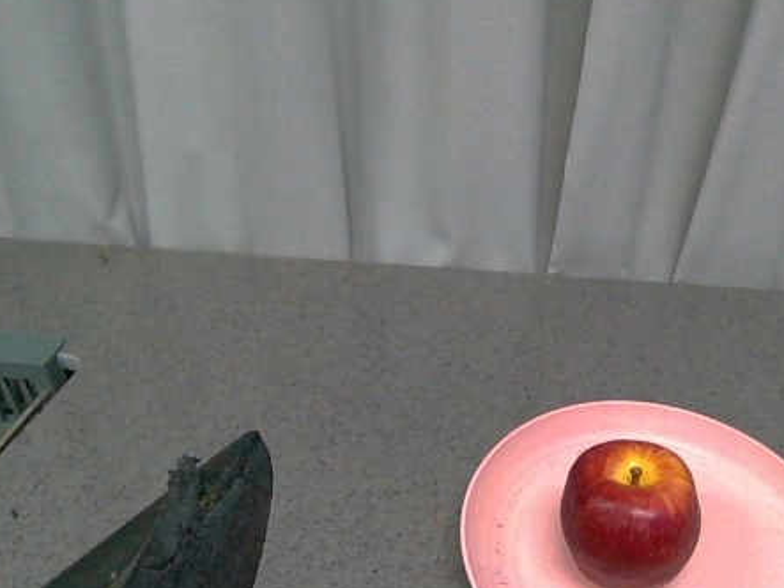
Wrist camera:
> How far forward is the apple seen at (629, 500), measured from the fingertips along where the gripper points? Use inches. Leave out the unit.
7.5
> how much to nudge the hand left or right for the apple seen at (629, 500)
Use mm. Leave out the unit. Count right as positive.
+60
